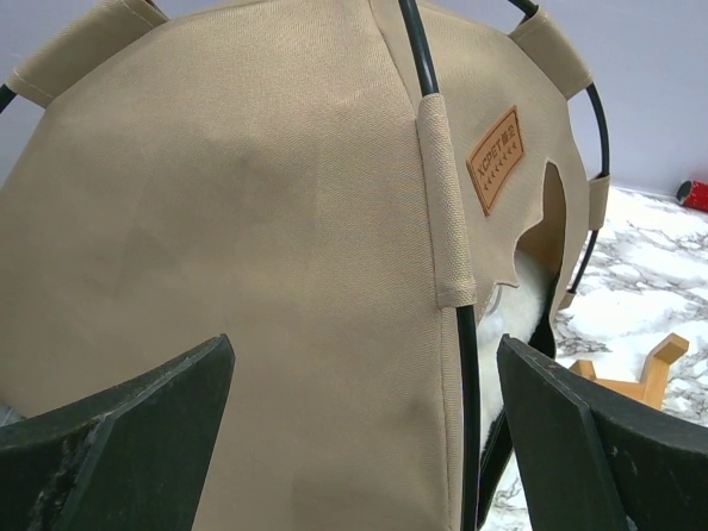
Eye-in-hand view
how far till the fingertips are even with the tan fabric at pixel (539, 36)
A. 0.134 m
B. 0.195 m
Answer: B
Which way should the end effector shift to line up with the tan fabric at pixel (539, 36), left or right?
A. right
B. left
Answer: A
